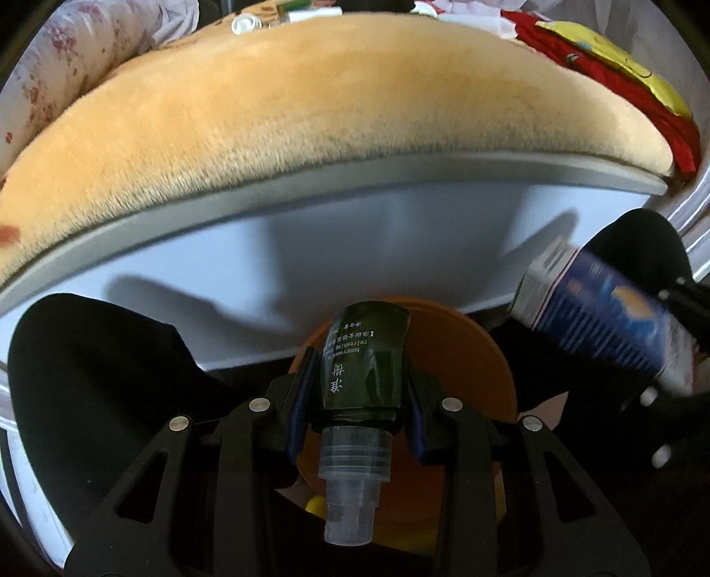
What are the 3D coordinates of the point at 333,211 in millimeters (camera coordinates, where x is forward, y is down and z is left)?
(186, -54, 17)

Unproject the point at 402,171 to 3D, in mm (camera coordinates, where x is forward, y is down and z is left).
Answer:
(139, -65, -25)

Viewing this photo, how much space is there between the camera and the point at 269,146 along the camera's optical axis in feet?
0.324

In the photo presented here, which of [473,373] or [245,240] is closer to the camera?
[245,240]

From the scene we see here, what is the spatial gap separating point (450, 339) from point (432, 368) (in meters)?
0.054

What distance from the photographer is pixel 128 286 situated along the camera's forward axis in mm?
183

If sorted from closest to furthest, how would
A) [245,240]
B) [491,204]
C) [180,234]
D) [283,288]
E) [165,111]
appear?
[165,111], [180,234], [245,240], [491,204], [283,288]

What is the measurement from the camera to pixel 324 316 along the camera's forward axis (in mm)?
335

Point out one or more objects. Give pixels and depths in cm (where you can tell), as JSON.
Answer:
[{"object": "box", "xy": [599, 320]}, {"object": "orange bin", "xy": [466, 355], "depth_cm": 29.3}, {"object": "white side panel", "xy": [355, 249], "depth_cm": 23.1}, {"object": "orange plush blanket", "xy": [333, 111], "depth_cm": 9.6}, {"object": "dark green spray bottle", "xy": [366, 360], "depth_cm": 8.6}]

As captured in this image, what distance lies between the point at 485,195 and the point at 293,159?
167 mm

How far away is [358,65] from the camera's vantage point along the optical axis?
8.7cm

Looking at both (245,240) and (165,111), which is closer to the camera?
(165,111)

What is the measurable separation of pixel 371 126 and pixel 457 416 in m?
0.117

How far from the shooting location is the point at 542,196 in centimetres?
21.5

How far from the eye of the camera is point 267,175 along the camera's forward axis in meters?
0.114

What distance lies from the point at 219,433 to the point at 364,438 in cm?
4.3

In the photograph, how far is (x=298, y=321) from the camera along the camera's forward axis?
1.086 feet

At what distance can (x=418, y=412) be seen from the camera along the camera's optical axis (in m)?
0.076
